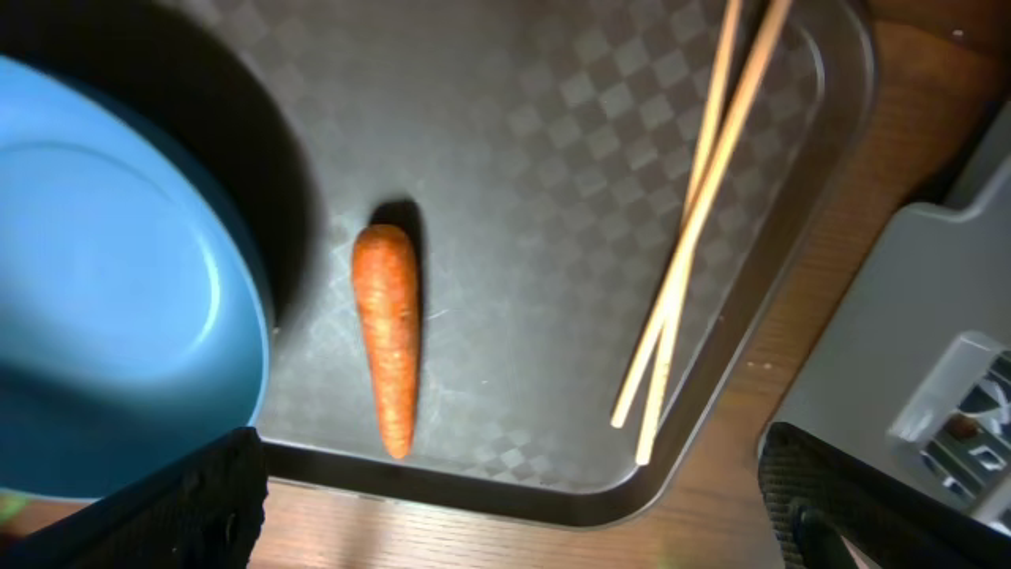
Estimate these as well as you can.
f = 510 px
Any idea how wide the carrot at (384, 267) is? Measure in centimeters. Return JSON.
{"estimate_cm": 2.4}
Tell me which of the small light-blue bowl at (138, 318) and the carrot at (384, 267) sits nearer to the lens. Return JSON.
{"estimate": "carrot"}
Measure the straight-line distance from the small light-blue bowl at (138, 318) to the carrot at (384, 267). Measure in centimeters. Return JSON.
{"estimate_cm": 13.6}
